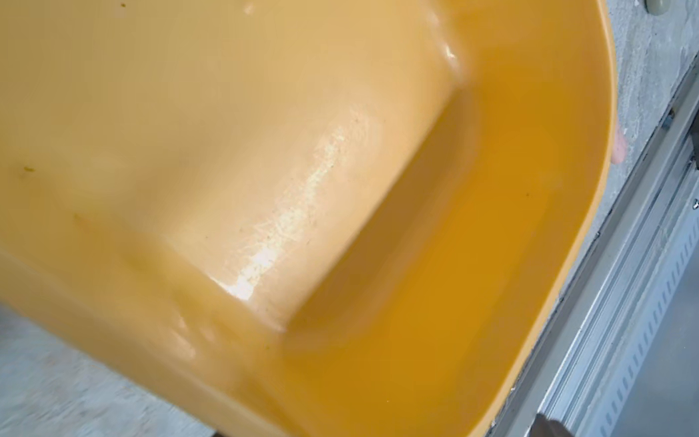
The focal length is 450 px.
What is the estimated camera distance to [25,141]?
0.380 ft

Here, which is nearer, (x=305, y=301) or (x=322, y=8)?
(x=322, y=8)

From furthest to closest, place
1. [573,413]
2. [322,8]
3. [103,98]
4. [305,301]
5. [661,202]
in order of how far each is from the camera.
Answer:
[661,202]
[573,413]
[305,301]
[322,8]
[103,98]

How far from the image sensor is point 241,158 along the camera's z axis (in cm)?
14.7

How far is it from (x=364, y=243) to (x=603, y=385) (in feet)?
0.925

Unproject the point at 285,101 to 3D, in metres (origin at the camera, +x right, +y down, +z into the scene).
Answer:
(-0.021, -0.037, 0.149)

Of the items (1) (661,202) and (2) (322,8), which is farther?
(1) (661,202)

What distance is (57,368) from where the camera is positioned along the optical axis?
136 millimetres

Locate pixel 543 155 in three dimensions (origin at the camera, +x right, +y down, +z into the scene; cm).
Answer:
(8.0, -2.4, 17.5)

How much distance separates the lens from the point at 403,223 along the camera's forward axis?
18.6 cm

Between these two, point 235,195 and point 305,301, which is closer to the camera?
point 235,195

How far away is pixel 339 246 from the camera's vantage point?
174 millimetres

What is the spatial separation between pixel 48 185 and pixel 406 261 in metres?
0.120

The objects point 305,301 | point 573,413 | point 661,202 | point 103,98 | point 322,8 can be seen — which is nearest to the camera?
point 103,98

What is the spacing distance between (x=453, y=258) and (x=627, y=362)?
0.292 m

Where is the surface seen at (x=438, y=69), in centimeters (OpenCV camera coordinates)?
(3.8, -5.9, 18.2)

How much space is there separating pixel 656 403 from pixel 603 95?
1.348ft

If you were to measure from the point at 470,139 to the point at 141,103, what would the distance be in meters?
0.129

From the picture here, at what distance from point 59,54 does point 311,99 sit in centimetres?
7.0

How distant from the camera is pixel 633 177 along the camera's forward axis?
0.332 meters

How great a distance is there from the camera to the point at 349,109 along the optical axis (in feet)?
0.536

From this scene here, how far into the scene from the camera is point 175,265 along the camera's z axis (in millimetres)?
142

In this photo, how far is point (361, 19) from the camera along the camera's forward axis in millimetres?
157
